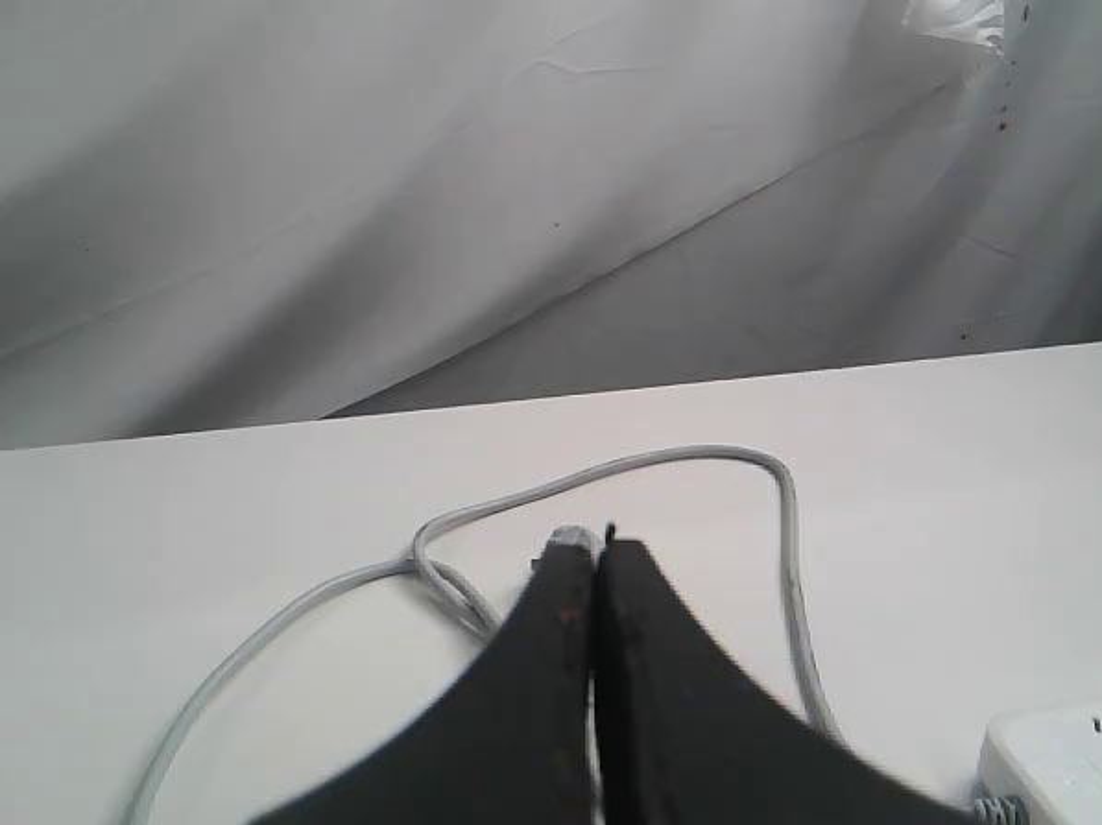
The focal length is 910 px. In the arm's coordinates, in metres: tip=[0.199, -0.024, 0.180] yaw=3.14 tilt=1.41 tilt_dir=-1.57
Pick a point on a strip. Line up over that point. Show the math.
Strip: pixel (1091, 774)
Going straight down, the gripper lands: below the image
Gap right in the image ≈ 0.176 m
Gap up in the image ≈ 0.129 m
Image right, in the arm's axes = (cos(yaw), sin(yaw)) = (cos(3.14), sin(3.14)) = (-1.000, 0.002)
Image up, in the arm's axes = (-sin(yaw), cos(yaw)) = (-0.002, -1.000)
Move = gap right × image right + gap up × image up = 0.176 × (-1.000, 0.002) + 0.129 × (-0.002, -1.000) = (-0.176, -0.129) m
New position = tip + move = (0.199, -0.024) + (-0.176, -0.129) = (0.023, -0.153) m
Length of the move = √((-0.176)² + (-0.129)²) = 0.218 m
Lined up before moving (within 0.02 m)? 0.218 ≥ 0.02, so no
